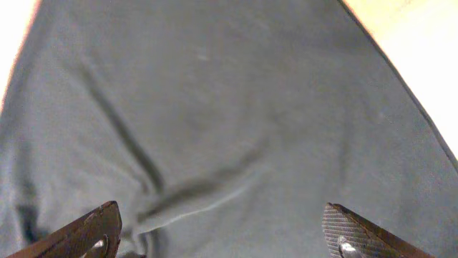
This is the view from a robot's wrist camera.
### Forward gap along the gripper's axis between gripper tips and the cloth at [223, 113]?
A: 0.07 m
B: 0.04 m
C: 0.13 m
C

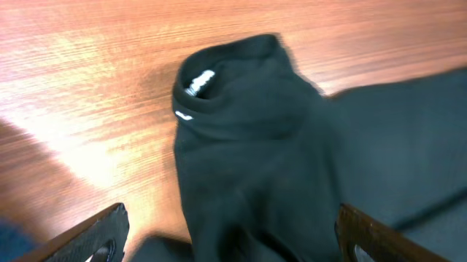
### Forward gap along the gripper's axis between gripper tips and the cloth at [287, 152]?
A: 0.31 m
B: 0.07 m
C: 0.15 m
D: 0.03 m
C

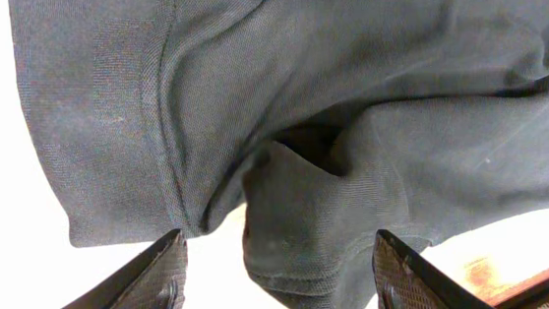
### Forward gap along the gripper's axis between gripper tips and the cloth at [353, 92]?
A: 0.11 m
B: 0.18 m
A

